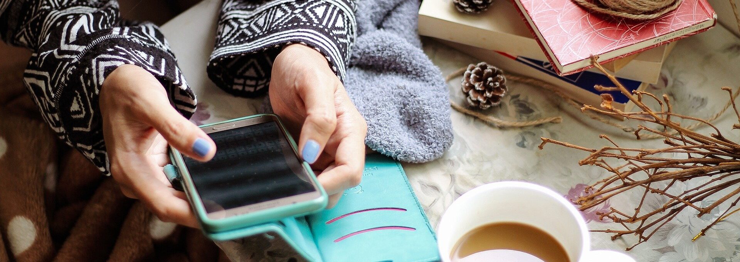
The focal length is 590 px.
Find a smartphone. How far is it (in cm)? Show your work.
Pixel: (249, 176)
Opposite edges: (183, 176), (314, 176)
Size in pixels = 314 - 183 = 131 px
Physical size ≈ 8.2 cm
Distance = focal length · physical size / size in pixels = 590 · 8.2 / 131 = 36.9 cm
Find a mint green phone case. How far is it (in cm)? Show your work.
Pixel: (248, 217)
Opposite edges: (165, 172), (326, 200)
Size in pixels = √((326 - 165)² + (200 - 172)²) = 163 px
Physical size ≈ 9.3 cm
Distance = focal length · physical size / size in pixels = 590 · 9.3 / 163 = 33.7 cm
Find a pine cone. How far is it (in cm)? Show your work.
Pixel: (484, 85)
Opposite edges: (476, 64), (491, 105)
Size in pixels = √((491 - 476)² + (105 - 64)²) = 44 px
Physical size ≈ 3.5 cm
Distance = focal length · physical size / size in pixels = 590 · 3.5 / 44 = 46.9 cm
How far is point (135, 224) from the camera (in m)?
0.503
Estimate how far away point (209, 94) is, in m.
0.500
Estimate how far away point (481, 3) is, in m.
0.486
